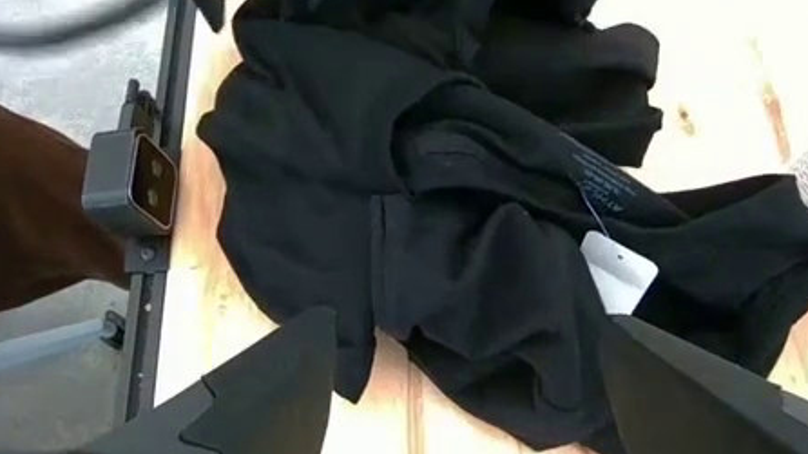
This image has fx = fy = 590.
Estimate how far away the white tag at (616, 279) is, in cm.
26.8
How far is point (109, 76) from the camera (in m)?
1.28
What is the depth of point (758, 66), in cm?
37.8
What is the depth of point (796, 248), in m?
0.27
